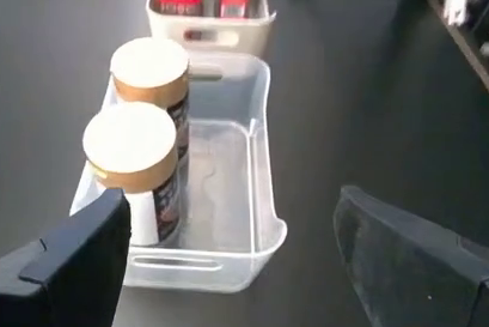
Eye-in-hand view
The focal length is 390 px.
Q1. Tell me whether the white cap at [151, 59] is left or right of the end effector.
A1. left

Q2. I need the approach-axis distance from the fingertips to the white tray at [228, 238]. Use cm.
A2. 18.6

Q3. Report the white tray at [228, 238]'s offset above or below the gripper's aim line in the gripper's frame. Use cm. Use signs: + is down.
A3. 13.6

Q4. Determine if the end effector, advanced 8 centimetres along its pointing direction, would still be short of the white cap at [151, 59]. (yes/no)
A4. yes

